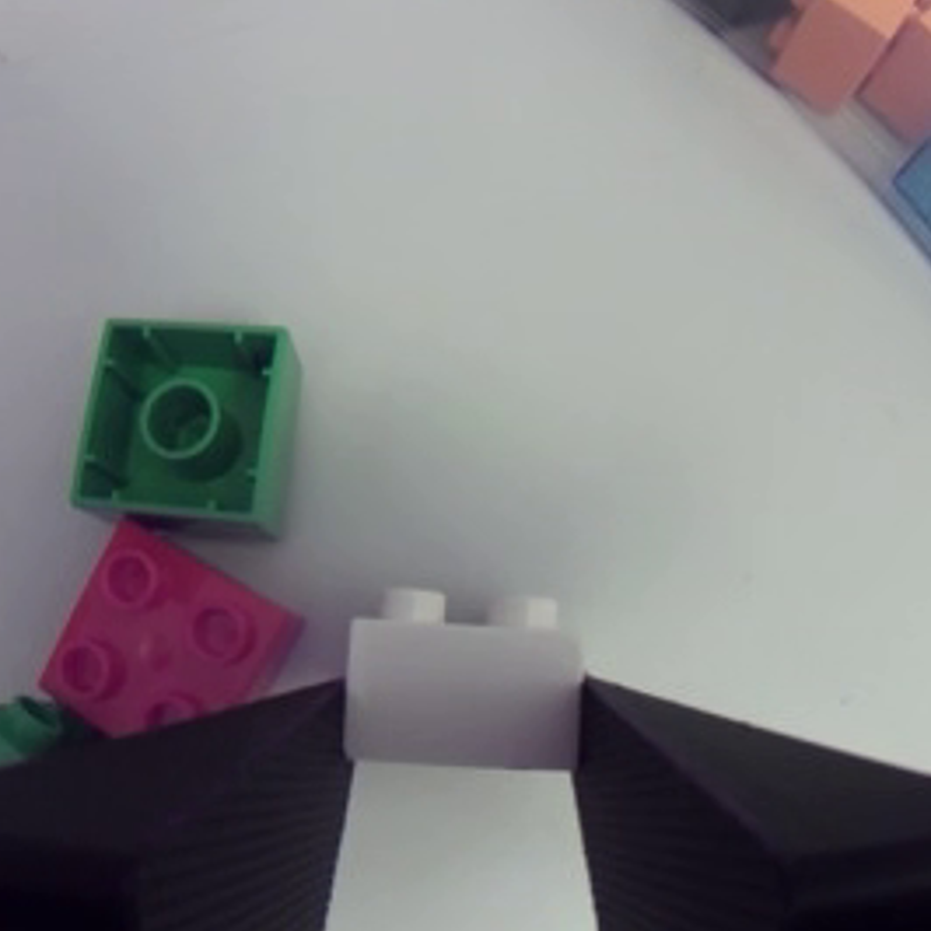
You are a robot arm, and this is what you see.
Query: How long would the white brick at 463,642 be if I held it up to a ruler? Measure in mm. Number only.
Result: 30
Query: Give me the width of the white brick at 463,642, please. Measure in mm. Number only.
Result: 18
